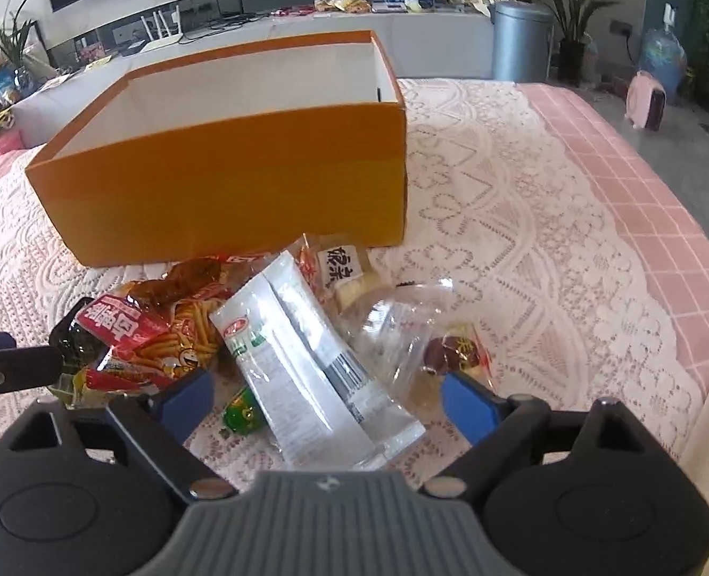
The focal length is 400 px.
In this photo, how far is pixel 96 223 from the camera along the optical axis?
10.74 inches

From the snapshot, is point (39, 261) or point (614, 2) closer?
point (39, 261)

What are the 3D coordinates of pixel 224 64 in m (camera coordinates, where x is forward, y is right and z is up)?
(0.372, -0.140, 0.246)

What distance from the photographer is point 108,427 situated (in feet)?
0.244

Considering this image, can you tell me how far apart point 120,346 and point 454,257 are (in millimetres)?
239

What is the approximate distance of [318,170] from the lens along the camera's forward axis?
25.0 centimetres

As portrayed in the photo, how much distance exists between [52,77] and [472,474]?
2.441 m

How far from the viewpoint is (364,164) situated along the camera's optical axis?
0.248 metres

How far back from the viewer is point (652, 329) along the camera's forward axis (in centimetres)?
24.0

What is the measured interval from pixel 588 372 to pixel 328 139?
8.86 inches

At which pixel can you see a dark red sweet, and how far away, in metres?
[452, 353], 0.204 metres

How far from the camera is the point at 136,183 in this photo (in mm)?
247

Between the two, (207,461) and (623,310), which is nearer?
(207,461)

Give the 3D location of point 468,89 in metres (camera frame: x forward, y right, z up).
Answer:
(0.514, 0.170, 0.289)

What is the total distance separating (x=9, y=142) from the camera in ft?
4.663

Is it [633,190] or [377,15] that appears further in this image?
[377,15]

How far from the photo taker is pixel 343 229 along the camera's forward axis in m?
0.290

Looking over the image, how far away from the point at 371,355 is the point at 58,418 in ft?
0.491
